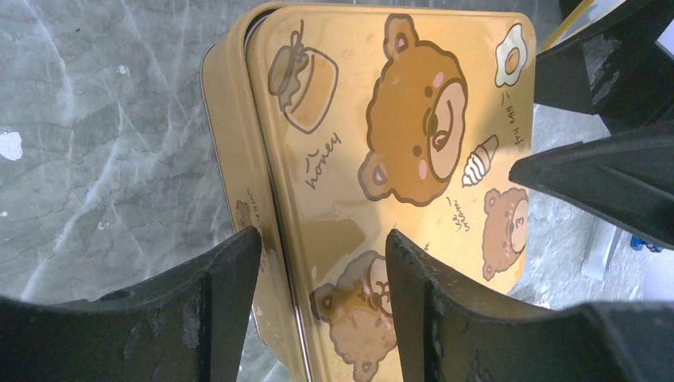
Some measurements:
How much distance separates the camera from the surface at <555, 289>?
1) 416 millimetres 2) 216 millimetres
1
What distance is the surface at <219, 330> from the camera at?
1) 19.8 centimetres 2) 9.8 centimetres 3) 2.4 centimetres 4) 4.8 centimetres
2
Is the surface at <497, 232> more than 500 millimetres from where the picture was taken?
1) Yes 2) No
2
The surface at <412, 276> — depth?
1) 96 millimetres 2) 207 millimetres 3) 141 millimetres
1
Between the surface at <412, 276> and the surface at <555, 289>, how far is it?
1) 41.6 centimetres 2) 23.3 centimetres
1
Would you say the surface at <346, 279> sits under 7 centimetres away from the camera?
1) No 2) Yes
1
